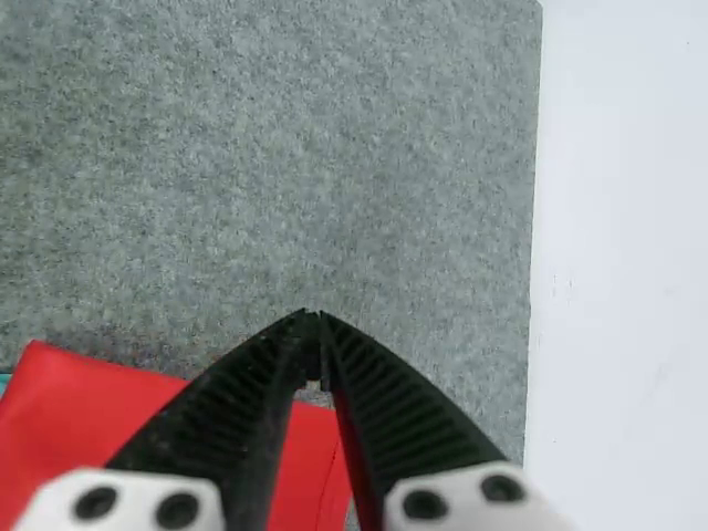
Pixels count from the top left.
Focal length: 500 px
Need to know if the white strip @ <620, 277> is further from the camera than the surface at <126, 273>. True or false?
true

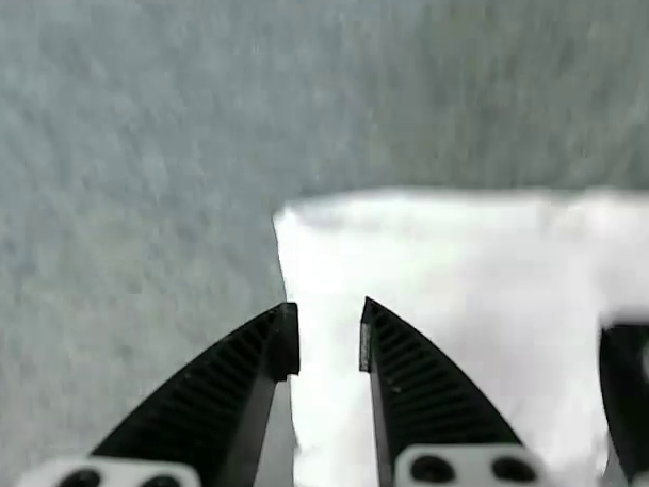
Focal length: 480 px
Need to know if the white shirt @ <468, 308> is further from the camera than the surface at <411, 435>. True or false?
true

